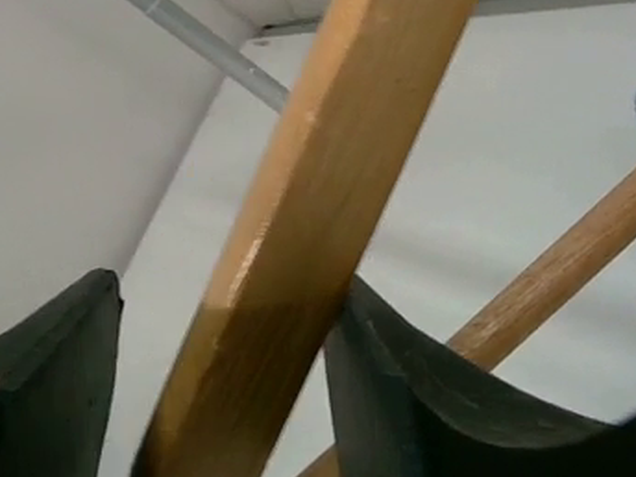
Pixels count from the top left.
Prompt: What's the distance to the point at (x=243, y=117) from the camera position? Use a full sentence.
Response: From the viewpoint of this photo, the point at (x=243, y=117) is 94.0 centimeters away.

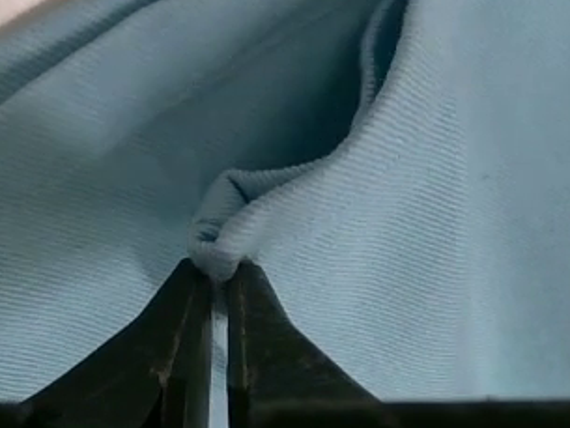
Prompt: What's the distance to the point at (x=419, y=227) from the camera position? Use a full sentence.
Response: From the viewpoint of this photo, the point at (x=419, y=227) is 18.7 centimeters away.

